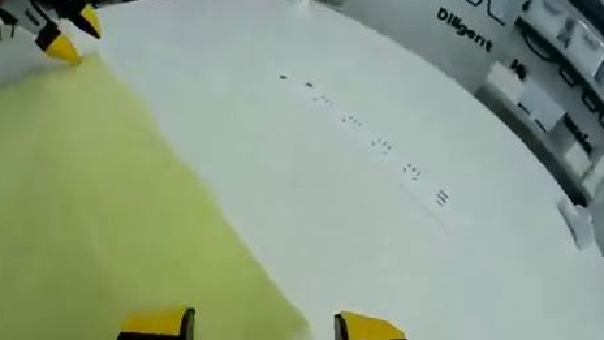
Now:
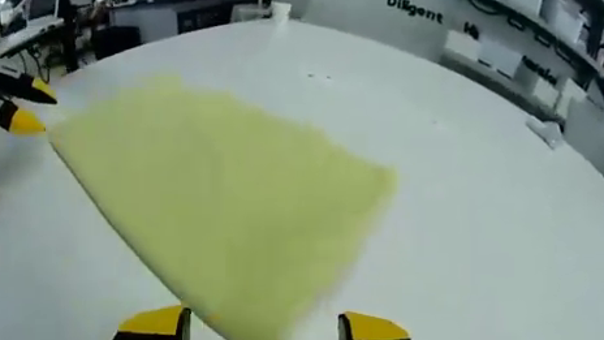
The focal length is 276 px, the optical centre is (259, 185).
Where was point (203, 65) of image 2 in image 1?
[155, 39]
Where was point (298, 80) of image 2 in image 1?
[260, 79]
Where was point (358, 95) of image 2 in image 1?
[338, 122]
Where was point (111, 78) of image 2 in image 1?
hidden
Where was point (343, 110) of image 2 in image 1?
[294, 145]
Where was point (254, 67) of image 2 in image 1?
[214, 50]
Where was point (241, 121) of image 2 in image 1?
[114, 142]
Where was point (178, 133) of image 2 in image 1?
[39, 146]
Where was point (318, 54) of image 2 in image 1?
[320, 47]
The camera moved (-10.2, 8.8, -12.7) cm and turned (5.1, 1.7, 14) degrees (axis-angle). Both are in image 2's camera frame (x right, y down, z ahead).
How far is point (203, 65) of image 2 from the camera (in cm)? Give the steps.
In image 1: (155, 39)
Lens distortion: too large to triangulate
Depth ≈ 48.2 cm
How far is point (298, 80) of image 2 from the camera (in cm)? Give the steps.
In image 1: (260, 79)
Lens distortion: too large to triangulate
Depth ≈ 44.3 cm
